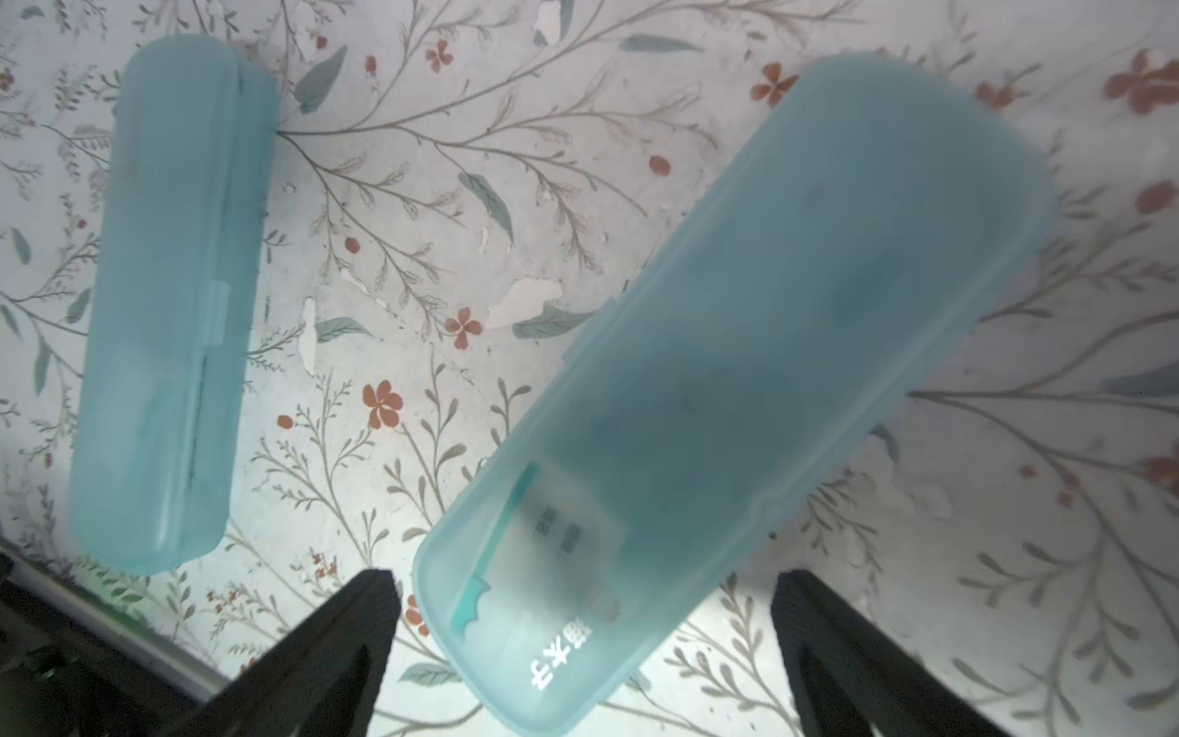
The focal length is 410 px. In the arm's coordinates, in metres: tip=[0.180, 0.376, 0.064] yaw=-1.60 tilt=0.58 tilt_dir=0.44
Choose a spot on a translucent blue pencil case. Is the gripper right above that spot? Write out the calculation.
Translucent blue pencil case: pixel (198, 103)
Going straight down, the gripper lands at: (627, 527)
Offset right in the picture ≈ -0.188 m
Offset up in the picture ≈ 0.160 m
Picture right, in the arm's axes = (cos(yaw), sin(yaw)) = (cos(-1.60), sin(-1.60)) = (-0.029, -1.000)
Picture up, in the arm's axes = (-sin(yaw), cos(yaw)) = (1.000, -0.029)
Move = offset right * picture right + offset up * picture up = -0.188 * (-0.029, -1.000) + 0.160 * (1.000, -0.029) = (0.165, 0.183) m
Goal = tip + move = (0.180, 0.376) + (0.165, 0.183) = (0.345, 0.559) m
Length of the move = sqrt(0.165^2 + 0.183^2) = 0.246 m
Lined up (within 0.02 m)? 0.246 >= 0.02, so no
